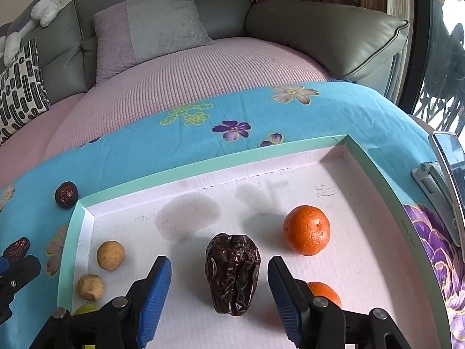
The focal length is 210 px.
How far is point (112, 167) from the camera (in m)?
0.256
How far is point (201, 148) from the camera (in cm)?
24.4
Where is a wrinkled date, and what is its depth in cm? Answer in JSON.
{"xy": [233, 274], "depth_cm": 12.8}
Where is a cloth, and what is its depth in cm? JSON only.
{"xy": [149, 141], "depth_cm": 27.3}
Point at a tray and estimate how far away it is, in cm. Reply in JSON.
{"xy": [389, 189], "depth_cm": 13.8}
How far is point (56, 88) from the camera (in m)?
0.627
